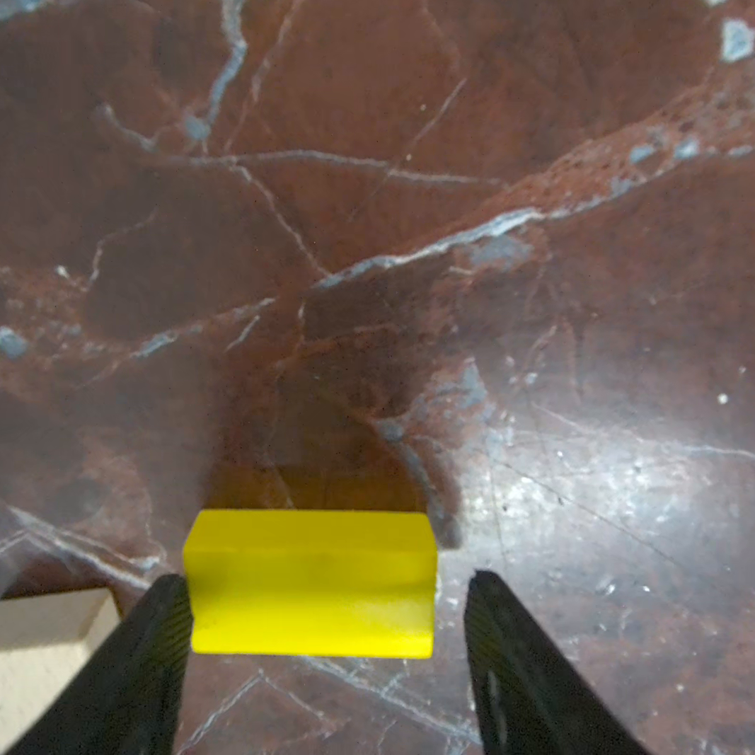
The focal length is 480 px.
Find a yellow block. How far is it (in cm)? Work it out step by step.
Pixel: (305, 582)
Edges: (187, 580), (435, 585)
Size in pixels = √((435 − 187)² + (585 − 580)²) = 248 px
Actual size ≈ 4.8 cm
Distance from the camera = focal length × actual size / size in pixels = 480 × 4.8 / 248 = 9.3 cm
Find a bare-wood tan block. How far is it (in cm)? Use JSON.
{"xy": [31, 644], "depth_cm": 9.8}
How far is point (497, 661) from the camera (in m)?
0.078
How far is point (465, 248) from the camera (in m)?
0.091
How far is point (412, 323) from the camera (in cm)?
9.4
